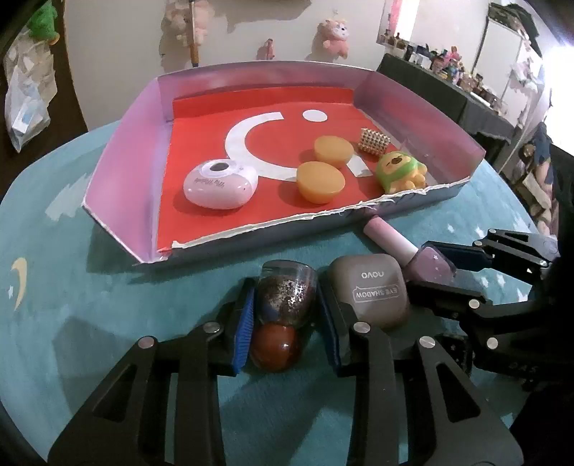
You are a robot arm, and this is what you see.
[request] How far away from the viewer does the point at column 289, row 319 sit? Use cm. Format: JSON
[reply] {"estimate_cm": 9.6}
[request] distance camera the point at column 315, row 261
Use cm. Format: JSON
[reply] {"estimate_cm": 14.1}
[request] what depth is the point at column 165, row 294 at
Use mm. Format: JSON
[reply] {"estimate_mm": 118}
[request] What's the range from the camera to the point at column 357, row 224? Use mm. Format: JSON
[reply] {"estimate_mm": 161}
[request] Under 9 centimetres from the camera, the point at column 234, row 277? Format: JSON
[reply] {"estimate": false}
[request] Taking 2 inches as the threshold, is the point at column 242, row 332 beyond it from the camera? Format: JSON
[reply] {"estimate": true}
